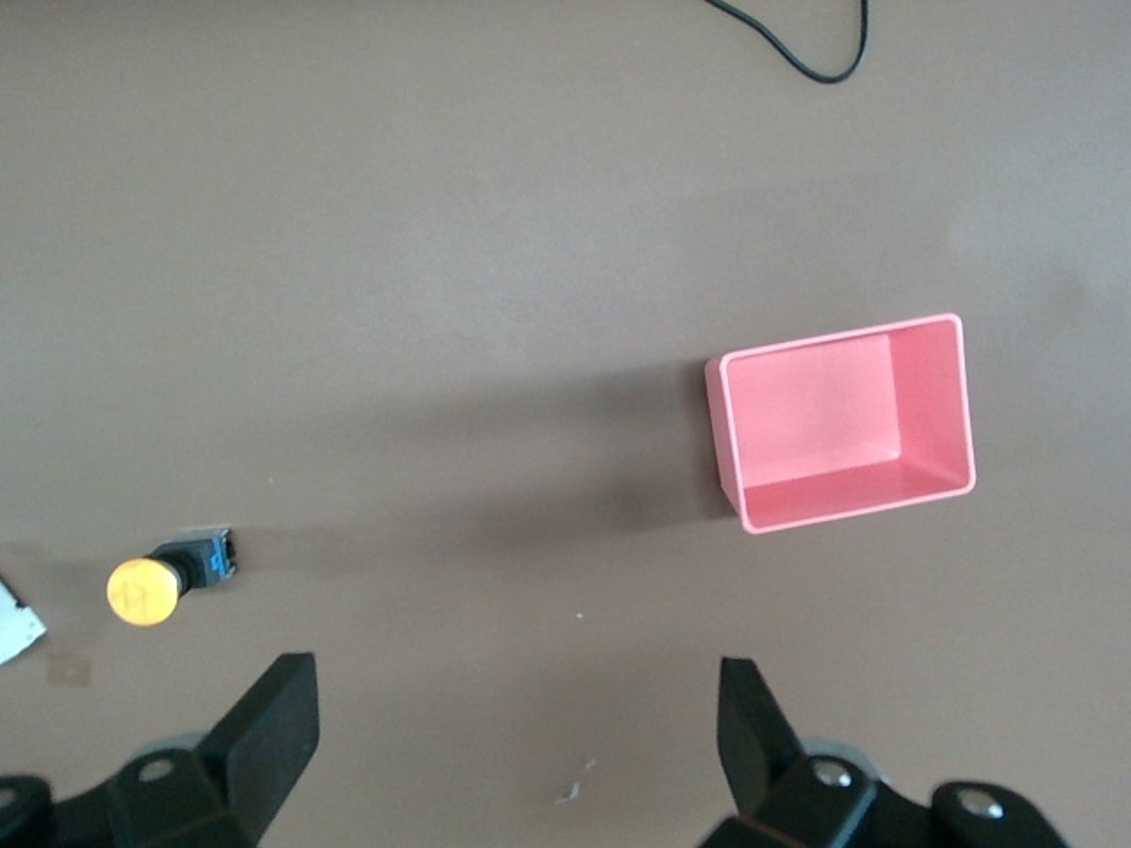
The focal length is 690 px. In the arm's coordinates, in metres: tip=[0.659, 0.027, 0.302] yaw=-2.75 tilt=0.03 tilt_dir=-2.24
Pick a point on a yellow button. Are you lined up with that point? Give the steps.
Yellow button: at (144, 587)
Going straight down, the gripper lands at: (536, 471)
Error right in the picture ≈ -0.221 m
Error up in the picture ≈ -0.048 m
Picture right, in the arm's axes = (cos(yaw), sin(yaw)) = (cos(-2.75), sin(-2.75)) = (-0.924, -0.382)
Picture up, in the arm's axes = (-sin(yaw), cos(yaw)) = (0.382, -0.924)
Move = error right × picture right + error up × picture up = -0.221 × (-0.924, -0.382) + (-0.048) × (0.382, -0.924) = (0.186, 0.129) m
New position = tip + move = (0.659, 0.027) + (0.186, 0.129) = (0.845, 0.156) m
Distance to move = √(0.186² + 0.129²) = 0.226 m
Lined up (within 0.02 m)? 0.226 ≥ 0.02, so no
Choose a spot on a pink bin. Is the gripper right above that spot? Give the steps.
Pink bin: at (838, 424)
Going straight down, the gripper lands at: (536, 471)
Error right in the picture ≈ 0.208 m
Error up in the picture ≈ 0.027 m
Picture right, in the arm's axes = (cos(yaw), sin(yaw)) = (cos(-2.75), sin(-2.75)) = (-0.924, -0.382)
Picture up, in the arm's axes = (-sin(yaw), cos(yaw)) = (0.382, -0.924)
Move = error right × picture right + error up × picture up = 0.208 × (-0.924, -0.382) + 0.027 × (0.382, -0.924) = (-0.182, -0.104) m
New position = tip + move = (0.659, 0.027) + (-0.182, -0.104) = (0.477, -0.077) m
Distance to move = √((-0.182)² + (-0.104)²) = 0.210 m
Lined up (within 0.02 m)? 0.210 ≥ 0.02, so no
